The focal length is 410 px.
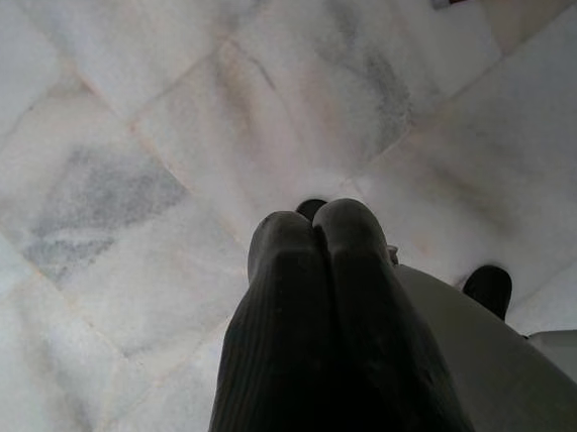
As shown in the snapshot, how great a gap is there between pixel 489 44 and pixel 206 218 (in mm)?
498

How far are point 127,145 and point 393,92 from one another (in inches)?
15.98

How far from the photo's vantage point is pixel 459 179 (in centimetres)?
61.8

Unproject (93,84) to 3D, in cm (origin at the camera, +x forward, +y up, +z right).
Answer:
(60.2, 19.7, -29.1)

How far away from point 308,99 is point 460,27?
0.250 meters

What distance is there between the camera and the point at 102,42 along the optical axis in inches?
23.55

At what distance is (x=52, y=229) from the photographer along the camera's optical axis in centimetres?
61.9

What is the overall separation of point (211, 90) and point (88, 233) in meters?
0.287

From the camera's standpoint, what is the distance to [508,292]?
0.624m

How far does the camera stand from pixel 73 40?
0.597 metres

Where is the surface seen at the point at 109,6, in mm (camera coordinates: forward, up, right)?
(595, 310, -265)

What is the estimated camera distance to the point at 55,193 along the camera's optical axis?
2.015ft

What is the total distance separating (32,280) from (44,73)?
0.314 metres

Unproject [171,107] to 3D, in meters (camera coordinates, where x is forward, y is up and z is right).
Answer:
(0.607, 0.162, -0.175)

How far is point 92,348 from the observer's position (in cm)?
63.2

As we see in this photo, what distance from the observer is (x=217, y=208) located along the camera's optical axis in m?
0.618

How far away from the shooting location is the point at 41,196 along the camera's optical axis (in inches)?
24.19

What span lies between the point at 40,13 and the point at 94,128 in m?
0.185
